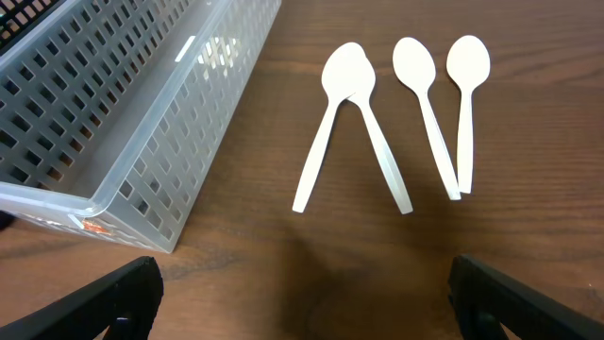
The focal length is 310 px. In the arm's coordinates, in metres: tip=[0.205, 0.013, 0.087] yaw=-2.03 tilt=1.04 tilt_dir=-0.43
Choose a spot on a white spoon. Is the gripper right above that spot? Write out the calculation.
White spoon: at (338, 79)
Going straight down, the gripper lands at: (308, 327)
Offset right in the image ≈ 0.030 m
Offset up in the image ≈ 0.207 m
Image right, in the arm's axes = (cos(yaw), sin(yaw)) = (cos(-2.03), sin(-2.03)) = (-0.443, -0.896)
Image up, in the arm's axes = (-sin(yaw), cos(yaw)) = (0.896, -0.443)
Move = offset right * image right + offset up * image up = 0.030 * (-0.443, -0.896) + 0.207 * (0.896, -0.443) = (0.172, -0.119) m
Target = tip + move = (0.205, 0.013) + (0.172, -0.119) = (0.377, -0.106) m
Length of the move = sqrt(0.172^2 + (-0.119)^2) = 0.209 m
Lined up (within 0.02 m)? 0.209 >= 0.02, so no
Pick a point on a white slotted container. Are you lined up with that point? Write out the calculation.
White slotted container: at (118, 102)
Going straight down, the gripper lands at: (308, 327)
Offset right in the image ≈ -0.169 m
Offset up in the image ≈ 0.180 m
Image right, in the arm's axes = (cos(yaw), sin(yaw)) = (cos(-2.03), sin(-2.03)) = (-0.443, -0.896)
Image up, in the arm's axes = (-sin(yaw), cos(yaw)) = (0.896, -0.443)
Move = offset right * image right + offset up * image up = -0.169 * (-0.443, -0.896) + 0.180 * (0.896, -0.443) = (0.236, 0.072) m
Target = tip + move = (0.205, 0.013) + (0.236, 0.072) = (0.441, 0.085) m
Length of the move = sqrt(0.236^2 + 0.072^2) = 0.247 m
Lined up (within 0.02 m)? 0.247 >= 0.02, so no
